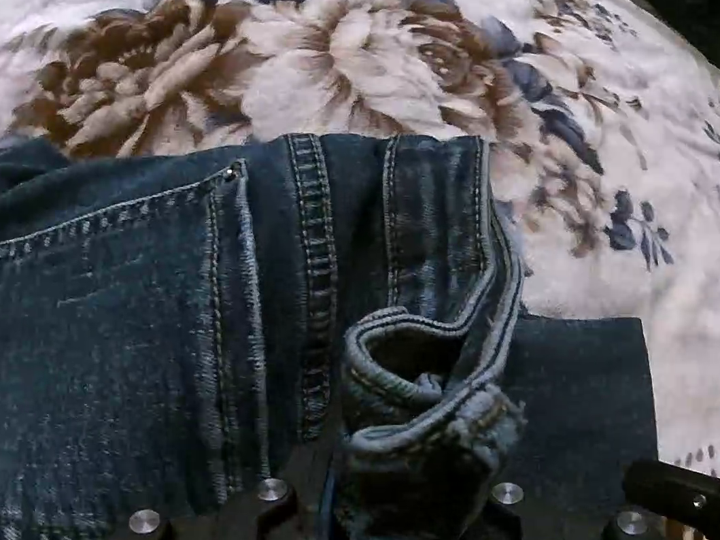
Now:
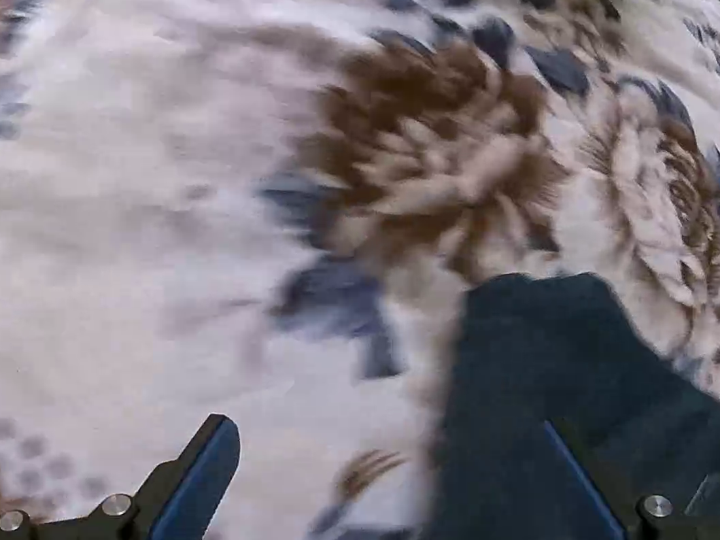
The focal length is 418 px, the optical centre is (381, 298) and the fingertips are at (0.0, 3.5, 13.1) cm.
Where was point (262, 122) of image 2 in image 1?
out of view
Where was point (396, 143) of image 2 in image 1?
[88, 84]
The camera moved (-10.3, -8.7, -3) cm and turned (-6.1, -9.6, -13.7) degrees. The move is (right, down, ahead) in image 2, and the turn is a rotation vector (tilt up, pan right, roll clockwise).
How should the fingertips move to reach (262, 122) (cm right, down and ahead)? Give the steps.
In image 1: out of view, so can't triangulate
Estimated depth ~ 18.8 cm
Right of the camera ~ -5.9 cm
Down from the camera ~ -8.7 cm
From the fingertips = (right, down, depth) - fingertips = (-5.9, -8.7, 18.8) - (0.0, 3.5, 13.1) = (-5.9, -12.2, 5.7) cm
Would closing now pinch that exact spot? no
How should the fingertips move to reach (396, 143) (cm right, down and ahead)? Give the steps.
In image 1: (88, 84)
Lens distortion: too large to triangulate
Estimated depth ~ 19.7 cm
Right of the camera ~ 0.7 cm
Down from the camera ~ -7.7 cm
From the fingertips = (right, down, depth) - fingertips = (0.7, -7.7, 19.7) - (0.0, 3.5, 13.1) = (0.7, -11.2, 6.6) cm
Would closing now pinch that exact spot? no
